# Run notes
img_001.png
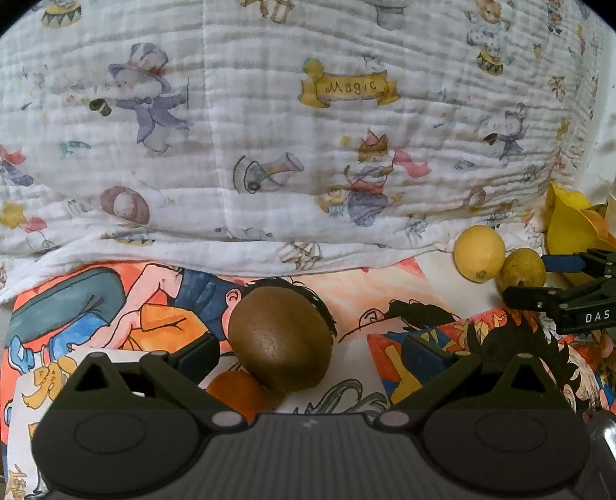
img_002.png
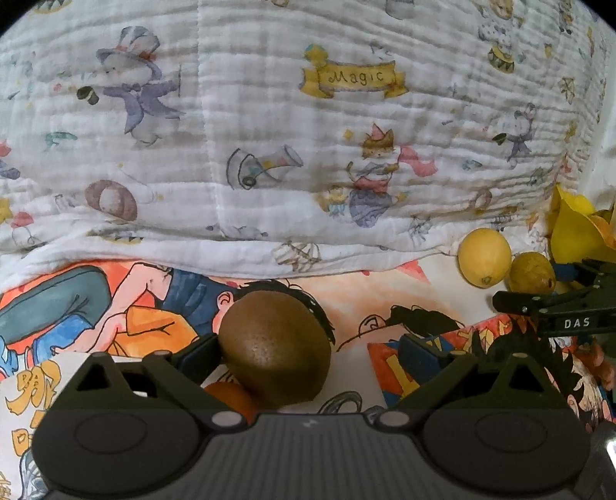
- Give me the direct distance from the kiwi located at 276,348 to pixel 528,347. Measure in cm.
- 22.1 cm
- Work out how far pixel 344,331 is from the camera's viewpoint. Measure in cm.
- 19.4 cm
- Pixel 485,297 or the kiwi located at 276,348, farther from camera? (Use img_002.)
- pixel 485,297
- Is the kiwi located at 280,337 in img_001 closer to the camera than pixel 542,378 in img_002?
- no
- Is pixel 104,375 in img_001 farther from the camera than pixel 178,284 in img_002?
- no
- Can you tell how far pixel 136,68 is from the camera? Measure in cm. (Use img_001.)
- 11.1 cm
